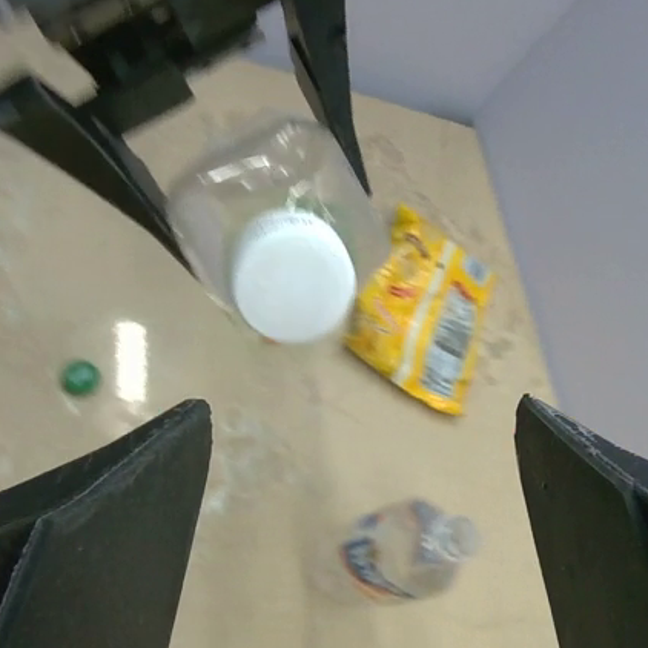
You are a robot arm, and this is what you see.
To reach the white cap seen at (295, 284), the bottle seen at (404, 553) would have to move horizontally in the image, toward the left.
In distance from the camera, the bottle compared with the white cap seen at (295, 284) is farther.
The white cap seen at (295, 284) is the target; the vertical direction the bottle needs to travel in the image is up.
